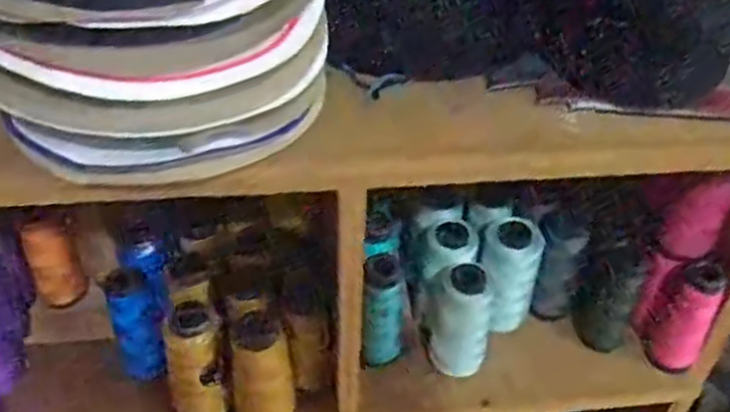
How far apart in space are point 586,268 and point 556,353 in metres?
0.090

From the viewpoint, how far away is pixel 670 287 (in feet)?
2.080

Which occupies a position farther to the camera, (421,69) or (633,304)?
(633,304)

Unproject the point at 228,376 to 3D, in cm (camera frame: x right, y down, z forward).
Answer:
(-11.0, 13.7, 60.0)

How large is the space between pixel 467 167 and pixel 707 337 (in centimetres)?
31.3

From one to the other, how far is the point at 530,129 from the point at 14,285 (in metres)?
0.452

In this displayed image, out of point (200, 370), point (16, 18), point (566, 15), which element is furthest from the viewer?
point (200, 370)

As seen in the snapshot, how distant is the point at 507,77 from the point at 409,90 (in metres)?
0.067

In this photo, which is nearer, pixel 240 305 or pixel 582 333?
pixel 240 305

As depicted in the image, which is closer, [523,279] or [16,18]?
[16,18]

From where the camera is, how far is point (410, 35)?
1.637 ft

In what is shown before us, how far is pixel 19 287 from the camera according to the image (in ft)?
2.114

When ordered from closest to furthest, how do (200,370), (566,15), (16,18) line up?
(16,18), (566,15), (200,370)

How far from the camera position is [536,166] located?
481 millimetres

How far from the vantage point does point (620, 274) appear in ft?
2.132

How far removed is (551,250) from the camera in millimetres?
664

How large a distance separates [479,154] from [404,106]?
61mm

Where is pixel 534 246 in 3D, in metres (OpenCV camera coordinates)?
(0.150, 0.035, 0.644)

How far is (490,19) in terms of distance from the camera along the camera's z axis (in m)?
0.491

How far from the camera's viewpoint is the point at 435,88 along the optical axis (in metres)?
0.501

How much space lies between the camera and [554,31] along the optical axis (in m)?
0.487

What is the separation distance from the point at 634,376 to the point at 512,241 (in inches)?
7.01

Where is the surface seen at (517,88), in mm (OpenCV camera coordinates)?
(104, -80, 494)
